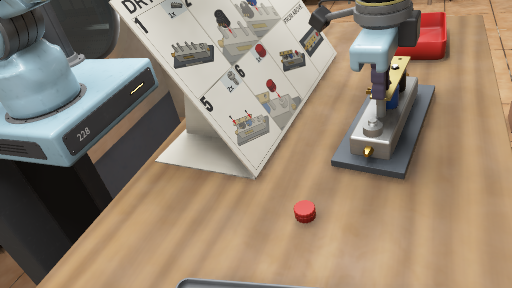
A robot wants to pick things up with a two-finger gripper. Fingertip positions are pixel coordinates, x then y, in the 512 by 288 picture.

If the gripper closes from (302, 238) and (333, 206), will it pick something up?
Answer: No

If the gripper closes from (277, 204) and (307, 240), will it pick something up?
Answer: No

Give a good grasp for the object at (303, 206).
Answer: [[286, 217], [324, 211]]

